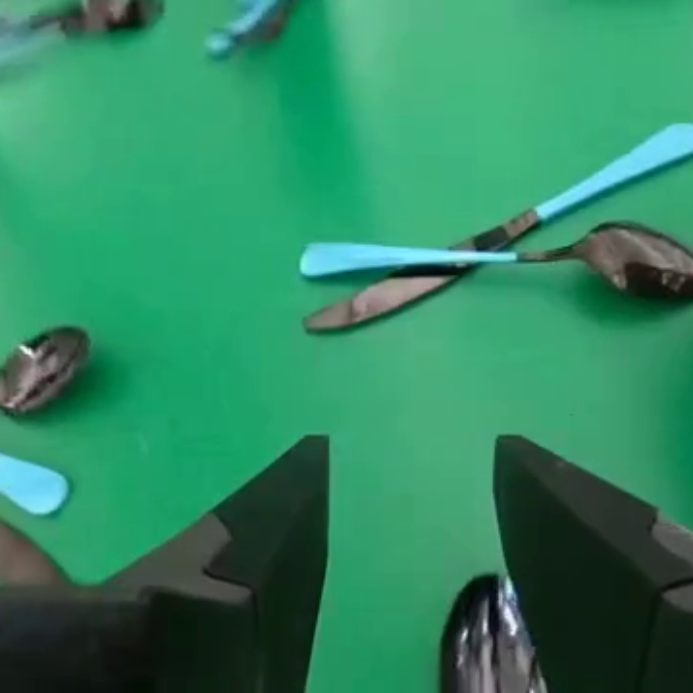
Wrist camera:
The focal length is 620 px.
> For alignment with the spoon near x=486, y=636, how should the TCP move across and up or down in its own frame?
35 mm right and 115 mm down
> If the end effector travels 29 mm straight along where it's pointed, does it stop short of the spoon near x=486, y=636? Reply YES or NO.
YES
